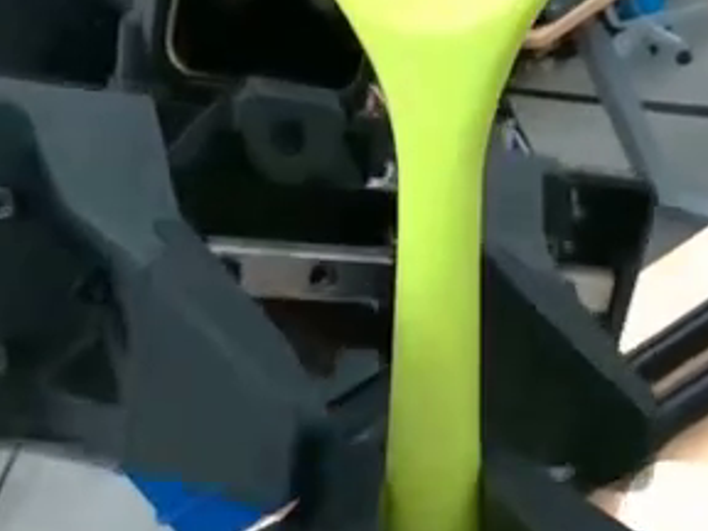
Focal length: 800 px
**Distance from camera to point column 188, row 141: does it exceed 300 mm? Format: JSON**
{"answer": false}

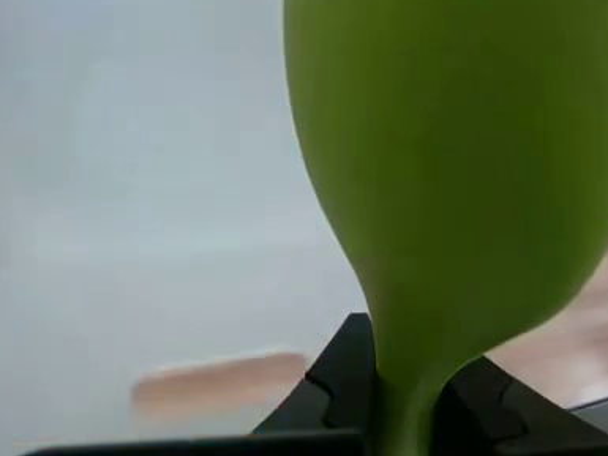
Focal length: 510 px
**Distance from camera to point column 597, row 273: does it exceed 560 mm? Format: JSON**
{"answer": false}

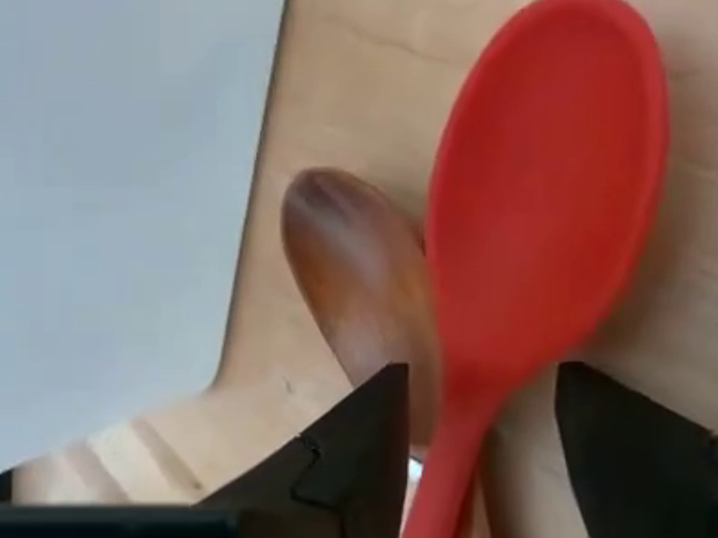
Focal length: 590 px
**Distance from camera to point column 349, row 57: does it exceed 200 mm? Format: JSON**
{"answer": false}

